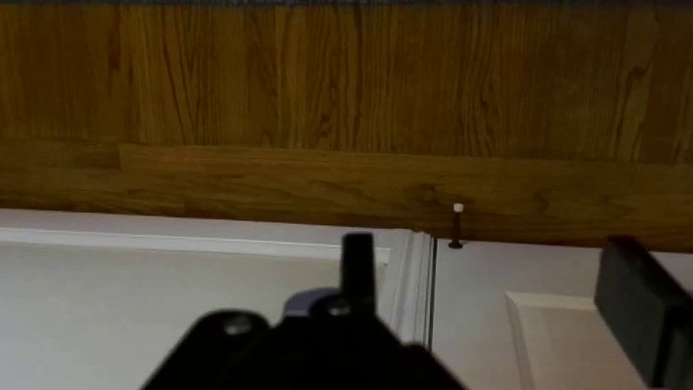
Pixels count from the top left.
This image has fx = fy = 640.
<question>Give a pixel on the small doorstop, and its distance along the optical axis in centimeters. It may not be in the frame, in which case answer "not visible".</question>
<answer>x=457, y=228, 113.7 centimeters</answer>
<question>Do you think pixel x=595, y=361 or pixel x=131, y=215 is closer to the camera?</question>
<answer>Pixel x=595, y=361.</answer>
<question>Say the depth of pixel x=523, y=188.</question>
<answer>111.3 centimeters.</answer>
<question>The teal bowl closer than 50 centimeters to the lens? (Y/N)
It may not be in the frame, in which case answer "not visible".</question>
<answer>not visible</answer>
